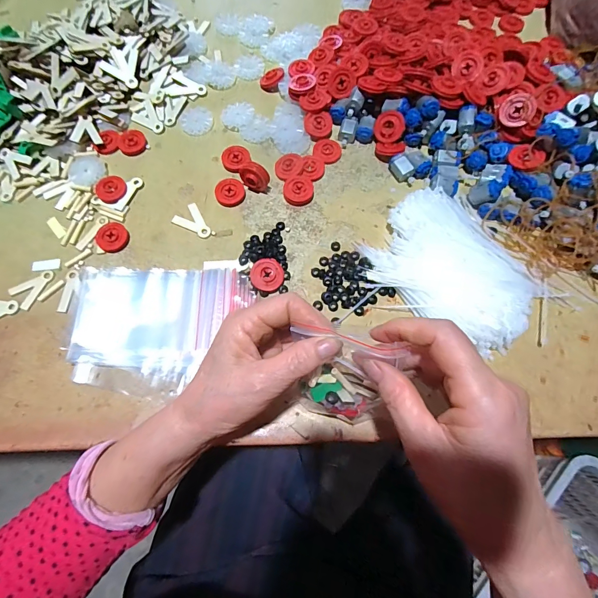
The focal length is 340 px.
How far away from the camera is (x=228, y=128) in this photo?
407mm

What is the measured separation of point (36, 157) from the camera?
0.369 meters

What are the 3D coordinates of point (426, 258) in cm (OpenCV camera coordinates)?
(11.8, -3.8, 33.9)

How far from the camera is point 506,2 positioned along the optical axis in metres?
0.493

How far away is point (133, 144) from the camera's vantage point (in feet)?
1.259

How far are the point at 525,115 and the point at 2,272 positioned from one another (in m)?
0.568

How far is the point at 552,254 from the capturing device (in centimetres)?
36.9

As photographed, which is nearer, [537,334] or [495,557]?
[495,557]

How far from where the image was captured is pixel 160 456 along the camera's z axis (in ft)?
0.760

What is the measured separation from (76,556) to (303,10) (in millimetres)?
670

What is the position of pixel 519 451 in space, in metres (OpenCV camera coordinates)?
(0.106, 0.074, 0.178)

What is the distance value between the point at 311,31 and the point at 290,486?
1.884 feet

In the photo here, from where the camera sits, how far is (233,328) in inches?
9.15

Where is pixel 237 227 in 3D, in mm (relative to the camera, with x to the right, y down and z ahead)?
(-68, -76, 366)

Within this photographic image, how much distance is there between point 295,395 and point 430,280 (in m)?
0.165

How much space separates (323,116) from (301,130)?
0.029 m

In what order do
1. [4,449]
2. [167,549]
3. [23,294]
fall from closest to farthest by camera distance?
1. [4,449]
2. [23,294]
3. [167,549]

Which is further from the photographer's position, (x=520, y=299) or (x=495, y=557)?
(x=520, y=299)

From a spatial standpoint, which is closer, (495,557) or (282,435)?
(495,557)

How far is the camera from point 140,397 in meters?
0.302

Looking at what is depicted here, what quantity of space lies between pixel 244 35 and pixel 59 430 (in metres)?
0.517

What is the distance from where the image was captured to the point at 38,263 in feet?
1.083

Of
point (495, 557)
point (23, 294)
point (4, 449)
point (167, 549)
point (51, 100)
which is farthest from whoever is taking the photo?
point (51, 100)
